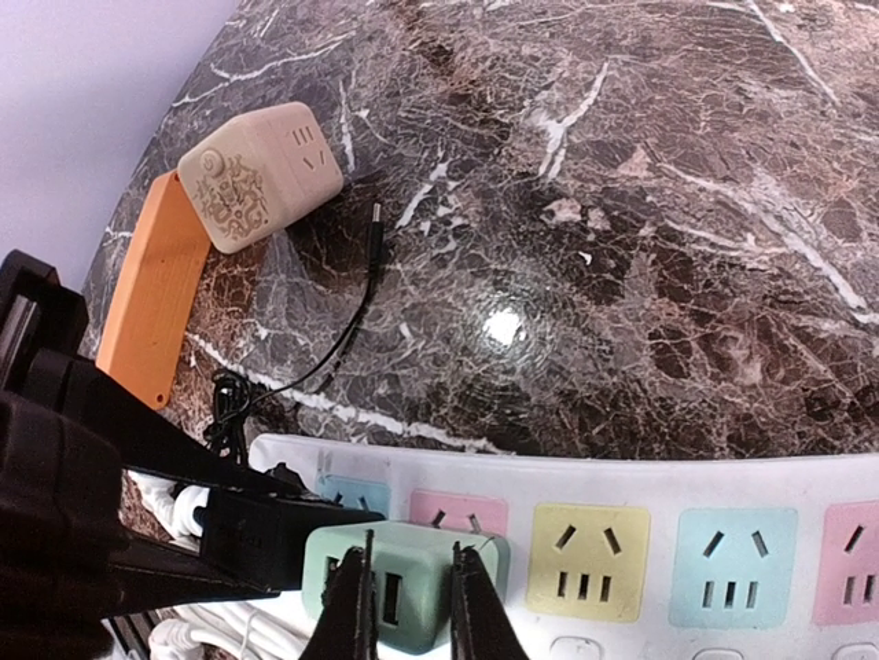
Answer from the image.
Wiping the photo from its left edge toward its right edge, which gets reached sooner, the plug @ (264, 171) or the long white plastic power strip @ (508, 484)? the plug
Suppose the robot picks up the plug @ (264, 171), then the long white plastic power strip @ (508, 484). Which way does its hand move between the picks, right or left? right
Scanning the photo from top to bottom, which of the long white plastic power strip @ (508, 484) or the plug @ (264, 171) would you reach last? the long white plastic power strip
